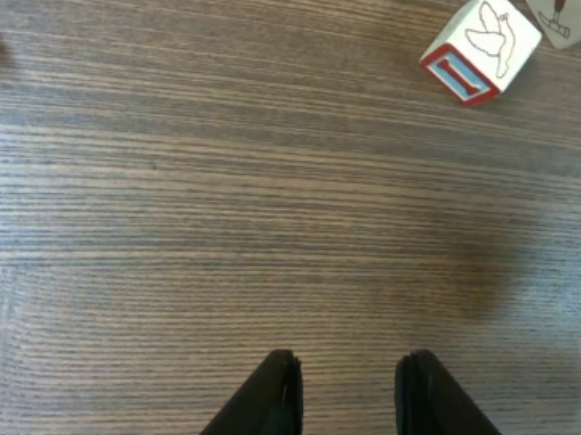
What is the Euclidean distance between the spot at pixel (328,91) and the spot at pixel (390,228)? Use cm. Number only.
6.1

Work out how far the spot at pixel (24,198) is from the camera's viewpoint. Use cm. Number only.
19.2

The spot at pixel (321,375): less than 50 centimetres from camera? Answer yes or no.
yes

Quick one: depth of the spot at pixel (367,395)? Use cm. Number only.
21.0

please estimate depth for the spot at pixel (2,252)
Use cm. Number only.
19.1

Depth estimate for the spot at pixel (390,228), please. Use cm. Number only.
21.0

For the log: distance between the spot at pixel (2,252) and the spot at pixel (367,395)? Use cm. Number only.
14.4

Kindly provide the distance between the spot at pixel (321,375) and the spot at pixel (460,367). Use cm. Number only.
6.0

